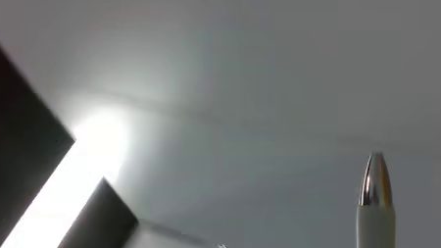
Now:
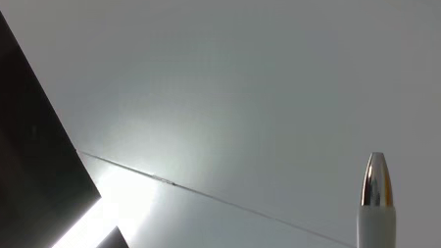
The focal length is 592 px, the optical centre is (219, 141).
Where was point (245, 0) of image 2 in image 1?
out of view
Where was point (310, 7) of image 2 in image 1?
out of view
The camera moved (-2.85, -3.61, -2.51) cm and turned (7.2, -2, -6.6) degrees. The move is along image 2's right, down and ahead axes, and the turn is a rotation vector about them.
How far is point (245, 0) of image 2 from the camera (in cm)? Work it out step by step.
Match in image 1: out of view, so can't triangulate
Estimated depth ≈ 53.7 cm
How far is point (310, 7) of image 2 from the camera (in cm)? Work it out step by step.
Match in image 1: out of view, so can't triangulate
Estimated depth ≈ 49.8 cm
